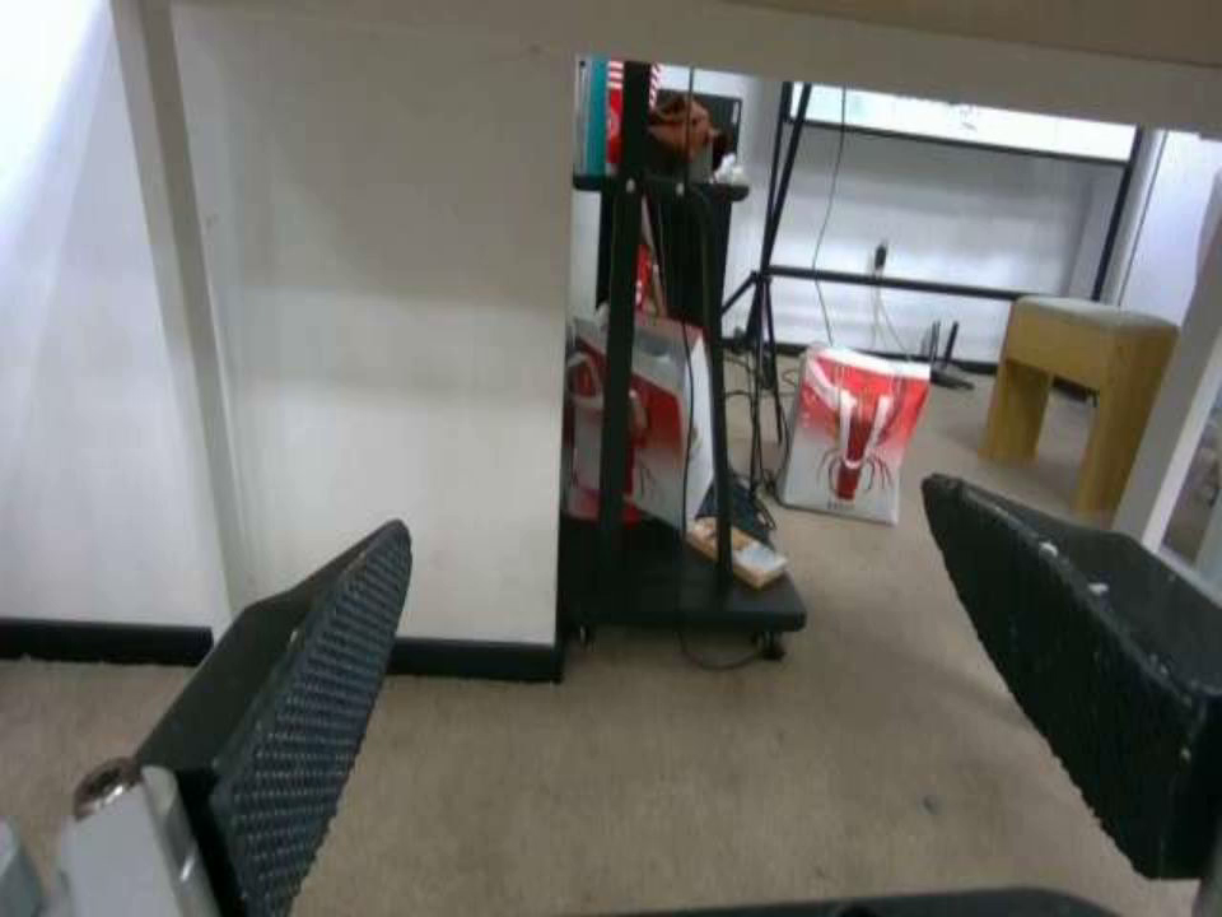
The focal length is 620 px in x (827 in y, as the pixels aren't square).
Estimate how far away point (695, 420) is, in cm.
102.5
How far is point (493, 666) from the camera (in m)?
0.94
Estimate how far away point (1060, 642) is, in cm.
8.3
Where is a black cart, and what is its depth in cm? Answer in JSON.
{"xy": [620, 382], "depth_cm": 95.8}
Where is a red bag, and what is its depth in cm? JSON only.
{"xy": [853, 433], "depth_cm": 145.5}
